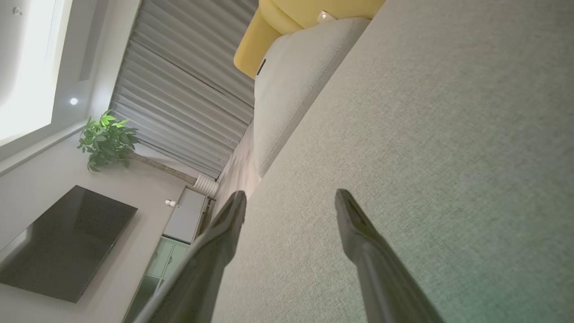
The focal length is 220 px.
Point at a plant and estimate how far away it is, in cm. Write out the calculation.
Position in the image: (105, 139)
Opposite edges: (103, 113), (111, 164)
Size in pixels = √((111 - 103)² + (164 - 113)²) = 52 px
Real size ≈ 75.2 cm
Distance = focal length × real size / size in pixels = 220 × 75.2 / 52 = 318.2 cm
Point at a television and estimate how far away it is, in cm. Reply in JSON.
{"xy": [63, 242], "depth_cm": 204.1}
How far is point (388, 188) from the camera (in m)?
0.176
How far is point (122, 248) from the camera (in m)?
2.430
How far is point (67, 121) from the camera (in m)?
3.206
